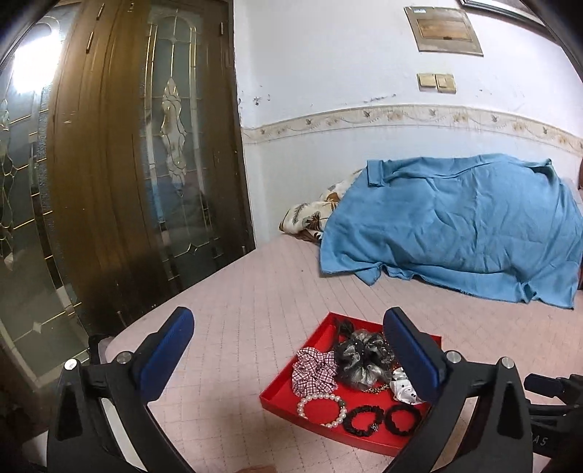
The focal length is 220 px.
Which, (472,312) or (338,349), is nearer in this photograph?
(338,349)

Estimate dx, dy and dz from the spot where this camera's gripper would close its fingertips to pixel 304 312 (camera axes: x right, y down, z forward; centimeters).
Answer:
(3.4, 12.3, 36.9)

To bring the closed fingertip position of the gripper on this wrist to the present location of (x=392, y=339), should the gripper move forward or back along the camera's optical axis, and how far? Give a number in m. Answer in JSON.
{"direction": "back", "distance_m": 0.038}

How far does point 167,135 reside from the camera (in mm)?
801

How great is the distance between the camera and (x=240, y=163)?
1.16m

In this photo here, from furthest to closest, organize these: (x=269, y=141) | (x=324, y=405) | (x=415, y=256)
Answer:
(x=269, y=141), (x=415, y=256), (x=324, y=405)

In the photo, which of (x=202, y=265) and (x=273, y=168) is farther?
(x=273, y=168)

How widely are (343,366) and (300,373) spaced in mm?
63

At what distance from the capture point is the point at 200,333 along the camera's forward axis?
44.0cm

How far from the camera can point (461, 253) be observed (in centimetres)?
49.5

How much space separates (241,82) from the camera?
1033 mm

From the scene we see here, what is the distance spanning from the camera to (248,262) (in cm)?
78.2

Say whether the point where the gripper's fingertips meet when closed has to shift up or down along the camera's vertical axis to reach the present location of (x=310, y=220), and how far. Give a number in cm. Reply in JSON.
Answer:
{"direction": "up", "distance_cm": 12.4}

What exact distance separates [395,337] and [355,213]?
696mm

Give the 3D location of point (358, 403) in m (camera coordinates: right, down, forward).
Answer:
(0.101, 0.232, 0.255)

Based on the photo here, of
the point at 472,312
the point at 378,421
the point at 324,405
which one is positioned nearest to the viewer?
the point at 378,421

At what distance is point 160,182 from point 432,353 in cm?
101.9

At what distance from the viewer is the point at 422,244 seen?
56.0 cm

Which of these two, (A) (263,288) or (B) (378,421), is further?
(A) (263,288)

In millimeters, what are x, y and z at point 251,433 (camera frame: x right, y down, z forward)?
(-51, 258, 221)

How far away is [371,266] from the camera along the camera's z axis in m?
0.62

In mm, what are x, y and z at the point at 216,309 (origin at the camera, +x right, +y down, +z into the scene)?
(-183, 164, 530)

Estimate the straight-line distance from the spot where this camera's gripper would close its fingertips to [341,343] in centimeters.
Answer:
23.2

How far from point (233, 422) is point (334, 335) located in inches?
9.95

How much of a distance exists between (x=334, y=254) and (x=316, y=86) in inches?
32.95

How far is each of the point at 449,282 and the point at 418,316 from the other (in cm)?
19.0

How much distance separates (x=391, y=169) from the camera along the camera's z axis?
815 mm
